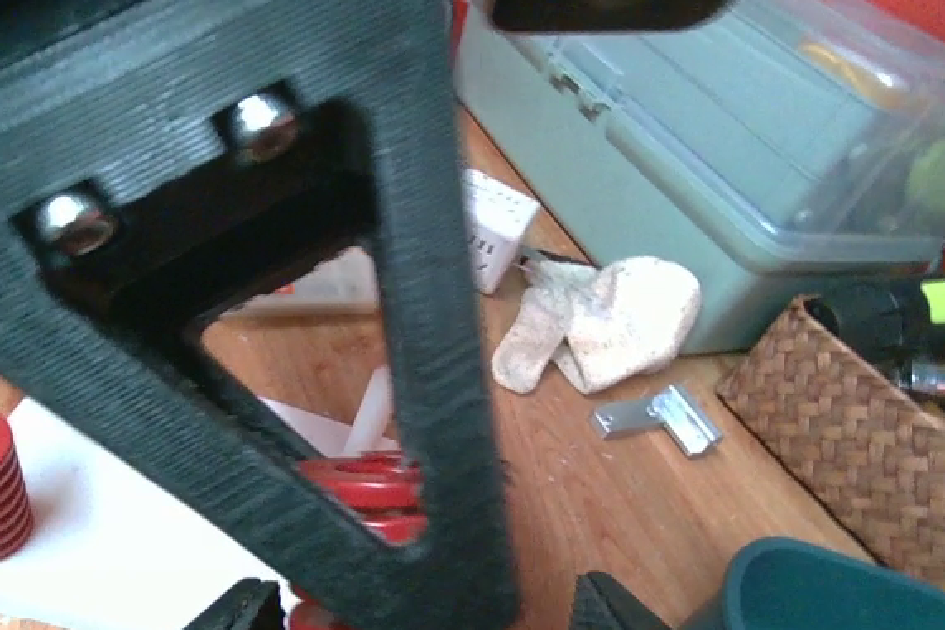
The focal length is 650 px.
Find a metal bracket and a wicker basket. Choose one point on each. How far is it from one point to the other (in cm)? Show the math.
Metal bracket: pixel (659, 417), depth ~ 40.5 cm
Wicker basket: pixel (874, 439), depth ~ 36.7 cm
Difference across the image ~ 11.2 cm
Depth difference = 40.5 - 36.7 = 3.8 cm
Total distance = sqrt(difference across the image**2 + depth difference**2) = sqrt(11.2**2 + 3.8**2) = 11.8 cm
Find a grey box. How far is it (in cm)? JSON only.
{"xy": [725, 139], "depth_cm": 40.6}
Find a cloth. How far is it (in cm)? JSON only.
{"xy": [601, 321], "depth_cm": 41.0}
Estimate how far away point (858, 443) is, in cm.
37.5
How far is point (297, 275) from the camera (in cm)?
11.5
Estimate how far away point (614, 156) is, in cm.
47.3
